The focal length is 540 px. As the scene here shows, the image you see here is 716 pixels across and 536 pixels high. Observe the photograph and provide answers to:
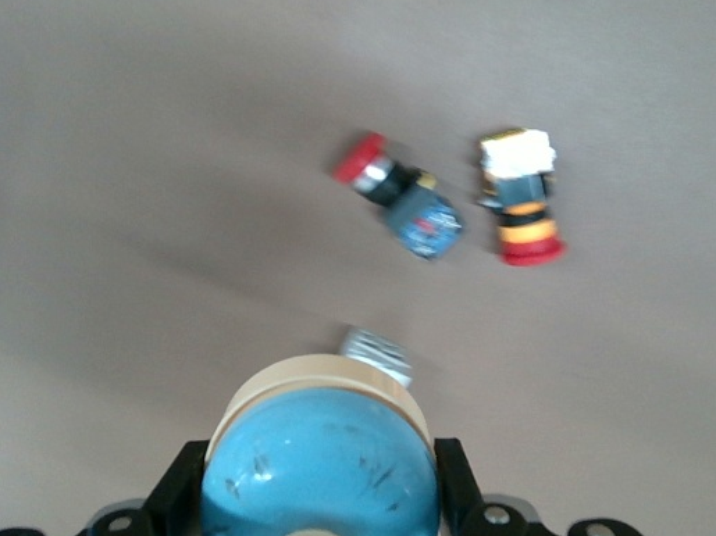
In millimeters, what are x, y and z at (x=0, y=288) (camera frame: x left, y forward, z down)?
(258, 385, 15)

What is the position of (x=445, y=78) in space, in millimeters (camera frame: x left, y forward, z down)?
(-52, 316, -112)

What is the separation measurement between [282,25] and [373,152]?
0.094 metres

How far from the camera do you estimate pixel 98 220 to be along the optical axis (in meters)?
0.362

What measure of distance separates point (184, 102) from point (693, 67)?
0.301 m

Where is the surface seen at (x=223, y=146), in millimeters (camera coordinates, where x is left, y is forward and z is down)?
(85, 339, -77)

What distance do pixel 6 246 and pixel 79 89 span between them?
127mm

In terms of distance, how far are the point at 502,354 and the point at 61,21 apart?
0.353m

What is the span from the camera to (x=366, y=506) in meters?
0.113

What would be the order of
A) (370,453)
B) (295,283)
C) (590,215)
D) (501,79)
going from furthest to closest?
(295,283), (590,215), (501,79), (370,453)

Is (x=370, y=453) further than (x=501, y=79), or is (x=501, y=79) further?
(x=501, y=79)

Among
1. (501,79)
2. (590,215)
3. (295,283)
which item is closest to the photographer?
(501,79)

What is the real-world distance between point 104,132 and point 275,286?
14.8 cm

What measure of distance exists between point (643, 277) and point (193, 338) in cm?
30.9

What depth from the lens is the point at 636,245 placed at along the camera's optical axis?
1.118 feet

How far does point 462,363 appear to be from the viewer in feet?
1.239

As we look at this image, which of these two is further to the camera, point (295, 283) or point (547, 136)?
point (295, 283)

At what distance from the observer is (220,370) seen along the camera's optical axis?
0.394 meters

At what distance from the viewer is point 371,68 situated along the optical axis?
0.318m

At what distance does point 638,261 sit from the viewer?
344 millimetres

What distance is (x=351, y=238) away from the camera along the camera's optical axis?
35.3 cm

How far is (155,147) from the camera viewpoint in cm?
34.3

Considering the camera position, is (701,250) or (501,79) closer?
(501,79)
